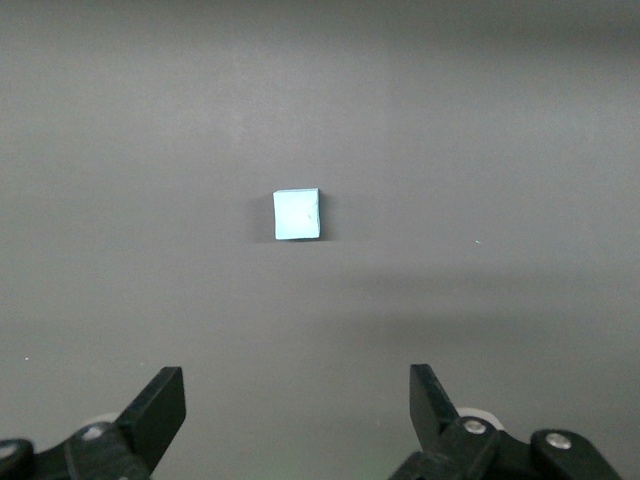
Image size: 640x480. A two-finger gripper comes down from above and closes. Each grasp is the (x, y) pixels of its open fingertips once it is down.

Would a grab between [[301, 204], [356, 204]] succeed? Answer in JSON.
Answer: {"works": false, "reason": "finger_hits_object"}

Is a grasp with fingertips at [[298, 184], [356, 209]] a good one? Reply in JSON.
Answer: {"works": false, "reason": "finger_hits_object"}

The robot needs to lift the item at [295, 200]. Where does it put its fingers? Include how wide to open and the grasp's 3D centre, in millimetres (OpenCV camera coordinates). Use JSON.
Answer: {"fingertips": [[270, 214], [326, 211]], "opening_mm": 77, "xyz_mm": [-34, -44, 538]}

